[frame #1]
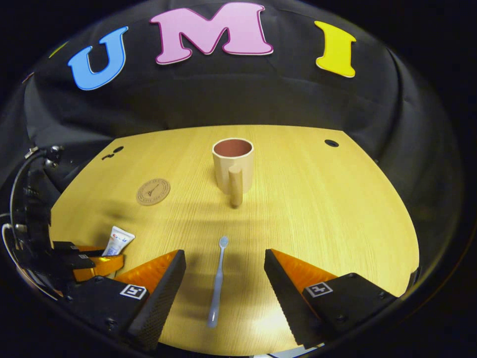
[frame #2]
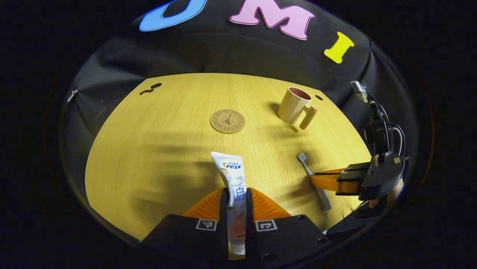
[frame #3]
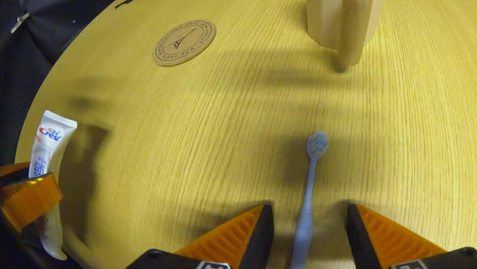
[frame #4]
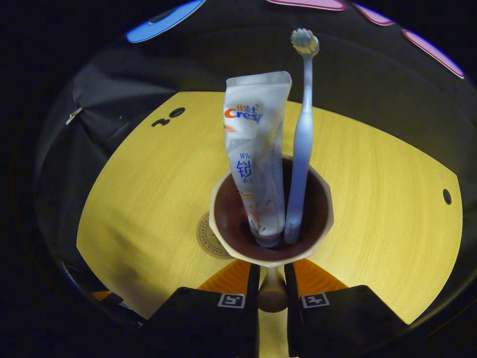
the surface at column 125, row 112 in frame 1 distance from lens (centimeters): 49
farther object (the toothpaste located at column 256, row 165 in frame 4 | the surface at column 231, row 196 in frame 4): surface at column 231, row 196 in frame 4
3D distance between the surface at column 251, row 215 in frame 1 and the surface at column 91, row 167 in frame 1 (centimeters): 68
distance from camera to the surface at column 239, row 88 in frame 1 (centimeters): 45
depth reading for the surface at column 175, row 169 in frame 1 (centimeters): 41
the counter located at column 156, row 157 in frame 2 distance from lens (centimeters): 21
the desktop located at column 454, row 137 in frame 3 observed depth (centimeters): 12
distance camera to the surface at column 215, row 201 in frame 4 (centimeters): 10
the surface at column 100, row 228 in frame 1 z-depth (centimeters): 25
